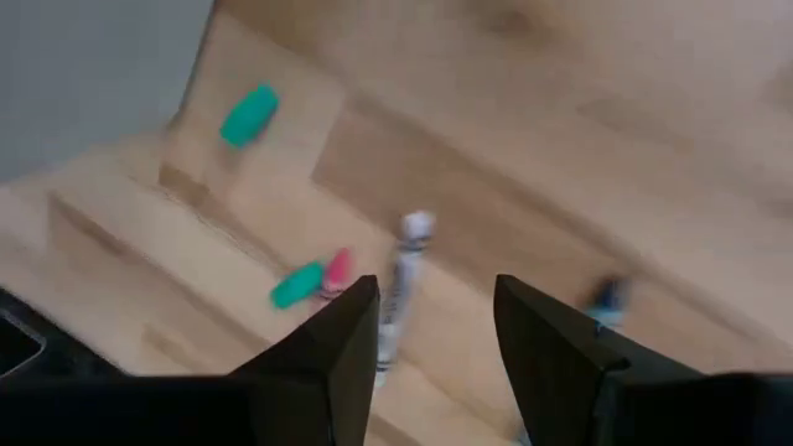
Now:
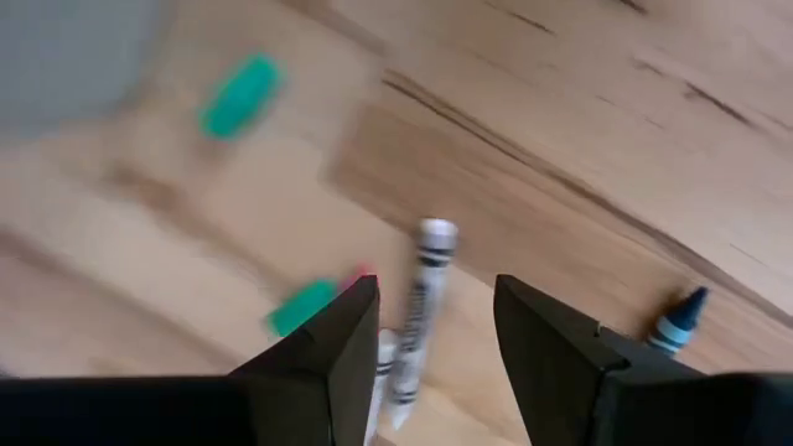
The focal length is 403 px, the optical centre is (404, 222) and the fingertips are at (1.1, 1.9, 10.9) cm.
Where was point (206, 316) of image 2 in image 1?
[225, 292]
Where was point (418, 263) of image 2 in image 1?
[397, 250]
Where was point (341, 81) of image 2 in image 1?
[324, 103]
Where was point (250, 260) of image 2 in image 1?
[260, 246]
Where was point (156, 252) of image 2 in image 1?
[190, 239]
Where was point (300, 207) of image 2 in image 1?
[297, 202]
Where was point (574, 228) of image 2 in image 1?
[521, 223]
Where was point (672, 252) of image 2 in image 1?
[602, 243]
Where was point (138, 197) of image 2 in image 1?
[176, 194]
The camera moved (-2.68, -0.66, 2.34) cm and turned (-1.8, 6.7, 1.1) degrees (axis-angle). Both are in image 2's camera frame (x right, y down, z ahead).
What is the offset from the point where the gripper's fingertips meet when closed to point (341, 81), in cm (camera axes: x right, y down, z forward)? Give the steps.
In image 1: (324, 103)
Lens distortion: small
Corrected for the turn = (324, 103) rotated by (1.8, -6.7, -1.1) degrees = (270, 87)
Shift in x = 270 - 341 = -71 px
Pixels from centre = 270 - 404 = -134 px
Depth = (focal length × move right - pixels from centre × move ahead) / shift = (403 × (-2.68) - (-134) × 2.34) / (-71) = (-1080.04 - (-313.56)) / (-71) = -766.48 / (-71) = 10.8 cm
Right of the camera = (x - centre x) × depth / focal length = (341 - 404) × 10.8 / 403 = -1.7 cm
Down from the camera = (y - centre y) × depth / focal length = (81 - 222) × 10.8 / 403 = -3.8 cm
From the fingertips = (right, down, depth) - fingertips = (-1.7, -3.8, 10.8) - (1.1, 1.9, 10.9) = (-2.8, -5.7, -0.1) cm
If I closed now, would that point be between the fingertips? no
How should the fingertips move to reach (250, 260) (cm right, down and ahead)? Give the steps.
In image 1: (260, 246)
Lens distortion: small
Corrected for the turn = (260, 246) rotated by (1.8, -6.7, -1.1) degrees = (205, 238)
Shift in x = 205 - 250 = -45 px
Pixels from centre = 205 - 404 = -199 px
Depth = (focal length × move right - pixels from centre × move ahead) / shift = (403 × (-2.68) - (-199) × 2.34) / (-45) = (-1080.04 - (-465.66)) / (-45) = -614.38 / (-45) = 13.7 cm
Right of the camera = (x - centre x) × depth / focal length = (250 - 404) × 13.7 / 403 = -5.2 cm
Down from the camera = (y - centre y) × depth / focal length = (260 - 222) × 13.7 / 403 = 1.3 cm
From the fingertips = (right, down, depth) - fingertips = (-5.2, 1.3, 13.7) - (1.1, 1.9, 10.9) = (-6.3, -0.6, 2.8) cm
If I closed now, would that point be between the fingertips? no
